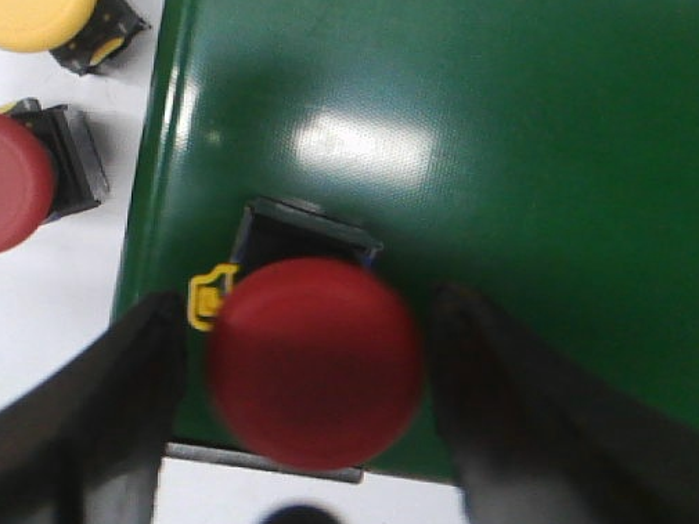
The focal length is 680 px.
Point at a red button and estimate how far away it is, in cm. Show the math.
Pixel: (314, 344)
Opposite edges: (314, 259), (314, 469)
Size in pixels = 469 - 259 = 210 px
Physical size ≈ 4.0 cm
Depth = focal length * physical size / size in pixels = 680 * 4.0 / 210 = 13.0 cm
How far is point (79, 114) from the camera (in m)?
0.242
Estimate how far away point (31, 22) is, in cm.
17.3
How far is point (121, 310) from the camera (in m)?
0.190
